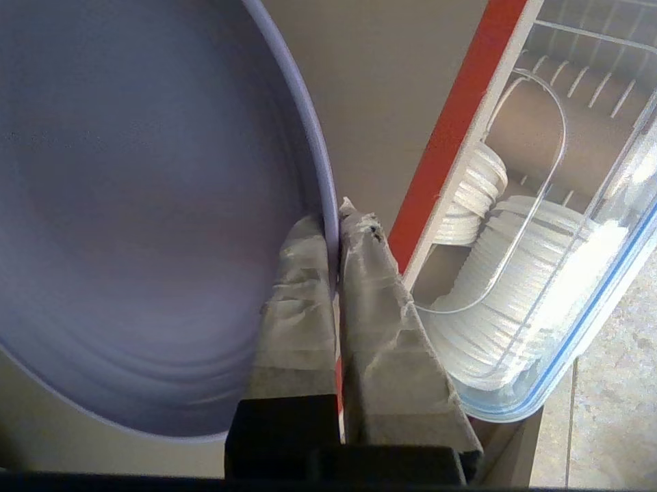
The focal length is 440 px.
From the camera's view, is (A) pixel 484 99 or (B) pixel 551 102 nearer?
(A) pixel 484 99

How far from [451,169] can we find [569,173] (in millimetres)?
215

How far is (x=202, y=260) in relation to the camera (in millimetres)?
161

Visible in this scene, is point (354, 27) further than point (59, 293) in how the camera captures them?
No

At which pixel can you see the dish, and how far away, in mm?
(96, 204), 167 mm

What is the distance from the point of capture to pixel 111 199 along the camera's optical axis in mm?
165

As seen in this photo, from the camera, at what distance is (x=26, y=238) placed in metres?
0.172

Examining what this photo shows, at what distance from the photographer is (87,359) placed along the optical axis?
16.9 centimetres

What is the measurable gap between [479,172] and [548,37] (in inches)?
3.97

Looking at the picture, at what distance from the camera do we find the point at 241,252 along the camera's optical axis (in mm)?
151

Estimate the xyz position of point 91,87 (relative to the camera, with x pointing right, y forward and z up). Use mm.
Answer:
(-83, 147, 55)

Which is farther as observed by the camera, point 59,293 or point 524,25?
point 59,293

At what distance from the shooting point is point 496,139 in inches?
13.87

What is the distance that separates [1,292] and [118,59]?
0.108 meters

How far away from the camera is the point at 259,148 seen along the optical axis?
5.21 inches

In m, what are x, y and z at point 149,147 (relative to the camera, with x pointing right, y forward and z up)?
(-0.063, 0.150, 0.035)

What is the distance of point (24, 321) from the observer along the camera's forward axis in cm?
17.0

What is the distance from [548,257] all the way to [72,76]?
29.8 centimetres
